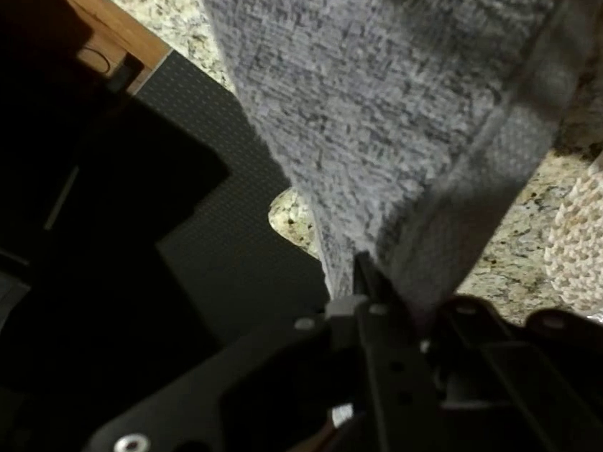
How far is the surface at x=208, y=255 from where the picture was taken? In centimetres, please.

220.2 centimetres

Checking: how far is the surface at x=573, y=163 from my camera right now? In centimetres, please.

34.7 centimetres

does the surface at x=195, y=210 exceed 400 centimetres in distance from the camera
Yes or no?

No

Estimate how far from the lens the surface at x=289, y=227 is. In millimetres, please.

434 millimetres

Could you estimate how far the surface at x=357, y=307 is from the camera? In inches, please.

5.1 inches

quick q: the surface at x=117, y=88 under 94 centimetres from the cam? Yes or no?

No

